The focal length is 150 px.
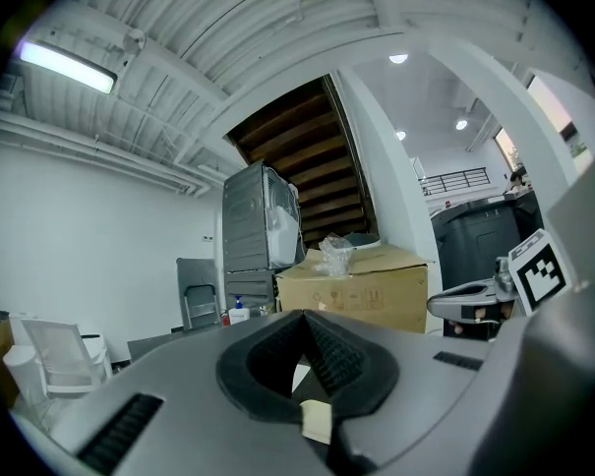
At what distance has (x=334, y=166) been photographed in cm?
160.8

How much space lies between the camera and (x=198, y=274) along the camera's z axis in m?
1.965

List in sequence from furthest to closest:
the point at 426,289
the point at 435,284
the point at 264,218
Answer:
the point at 264,218
the point at 435,284
the point at 426,289

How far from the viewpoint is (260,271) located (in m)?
0.953

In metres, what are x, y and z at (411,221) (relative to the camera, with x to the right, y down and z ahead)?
(0.493, -0.069, 0.546)

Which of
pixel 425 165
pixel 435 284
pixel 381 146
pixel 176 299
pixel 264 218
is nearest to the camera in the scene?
pixel 435 284

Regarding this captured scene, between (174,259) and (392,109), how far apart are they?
568.7 centimetres

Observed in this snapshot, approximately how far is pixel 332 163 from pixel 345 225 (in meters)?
1.047

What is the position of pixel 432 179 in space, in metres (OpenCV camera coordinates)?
(4.606, -1.994, 3.811)

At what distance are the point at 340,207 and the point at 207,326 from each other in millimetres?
2596

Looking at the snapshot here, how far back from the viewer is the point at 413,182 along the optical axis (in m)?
0.548

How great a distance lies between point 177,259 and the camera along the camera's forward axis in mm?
1766

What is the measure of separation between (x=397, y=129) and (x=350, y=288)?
527.8 cm

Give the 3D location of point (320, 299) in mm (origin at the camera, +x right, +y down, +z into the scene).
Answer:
(75, 208, 476)

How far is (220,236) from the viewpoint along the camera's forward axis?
257.5cm

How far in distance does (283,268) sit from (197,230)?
2043mm

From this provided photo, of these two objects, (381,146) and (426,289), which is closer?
(426,289)

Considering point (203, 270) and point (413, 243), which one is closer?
point (413, 243)

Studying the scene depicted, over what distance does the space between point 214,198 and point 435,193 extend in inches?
254.86

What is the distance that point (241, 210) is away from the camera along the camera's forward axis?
108.6 centimetres

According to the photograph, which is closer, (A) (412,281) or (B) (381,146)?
(A) (412,281)

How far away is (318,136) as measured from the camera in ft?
4.706

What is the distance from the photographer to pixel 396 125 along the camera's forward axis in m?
3.164
